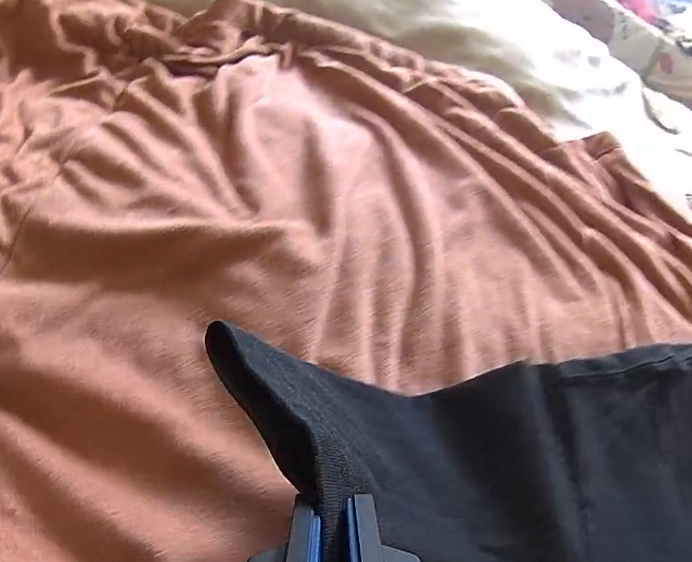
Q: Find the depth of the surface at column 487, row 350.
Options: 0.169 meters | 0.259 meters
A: 0.259 meters
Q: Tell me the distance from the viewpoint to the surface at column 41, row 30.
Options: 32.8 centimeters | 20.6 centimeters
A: 32.8 centimeters
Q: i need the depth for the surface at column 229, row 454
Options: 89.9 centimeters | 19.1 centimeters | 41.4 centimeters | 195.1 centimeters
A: 19.1 centimeters
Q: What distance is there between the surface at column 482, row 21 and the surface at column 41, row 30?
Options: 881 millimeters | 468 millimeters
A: 468 millimeters
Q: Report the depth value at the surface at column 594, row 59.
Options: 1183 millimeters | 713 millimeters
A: 713 millimeters
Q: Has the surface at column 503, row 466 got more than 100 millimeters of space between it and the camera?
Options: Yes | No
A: Yes
